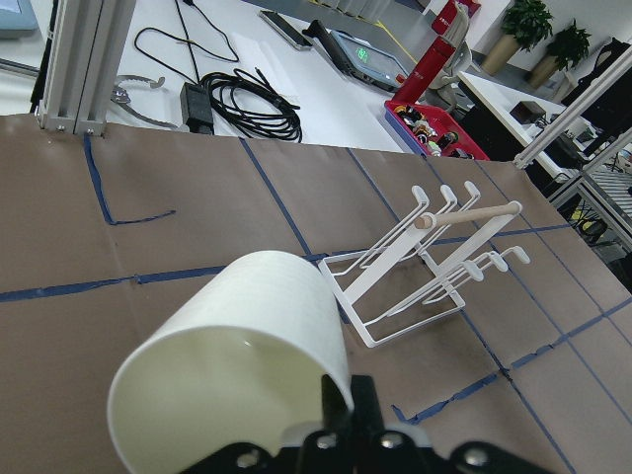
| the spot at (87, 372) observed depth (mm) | 383 |
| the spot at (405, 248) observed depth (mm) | 508 |
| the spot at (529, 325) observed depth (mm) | 804 |
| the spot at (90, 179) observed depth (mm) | 515 |
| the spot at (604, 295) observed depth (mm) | 1063 |
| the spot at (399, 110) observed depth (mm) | 1272 |
